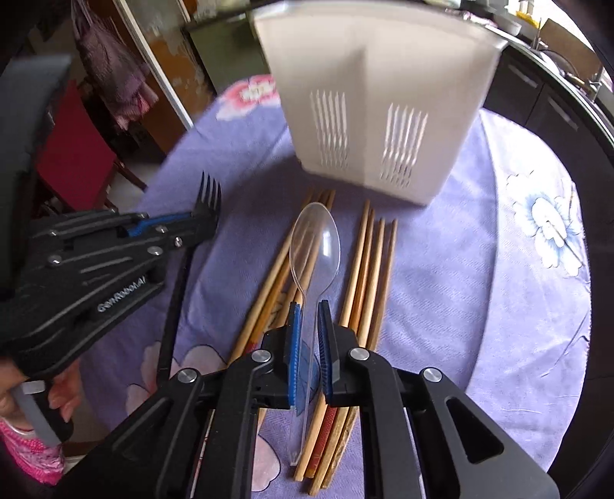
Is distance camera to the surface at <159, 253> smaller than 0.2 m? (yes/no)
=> yes
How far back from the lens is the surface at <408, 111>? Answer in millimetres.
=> The surface at <408, 111> lies at roughly 115 mm from the camera.
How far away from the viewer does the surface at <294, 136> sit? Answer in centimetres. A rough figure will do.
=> From where the picture was taken, the surface at <294, 136> is about 19 cm away.
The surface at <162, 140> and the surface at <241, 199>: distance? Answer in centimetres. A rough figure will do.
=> The distance of the surface at <162, 140> from the surface at <241, 199> is about 143 cm.
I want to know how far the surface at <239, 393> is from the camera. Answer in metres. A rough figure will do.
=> Along the camera's viewing axis, the surface at <239, 393> is 0.06 m out.
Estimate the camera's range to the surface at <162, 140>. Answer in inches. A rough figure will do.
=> The depth of the surface at <162, 140> is 46 in.
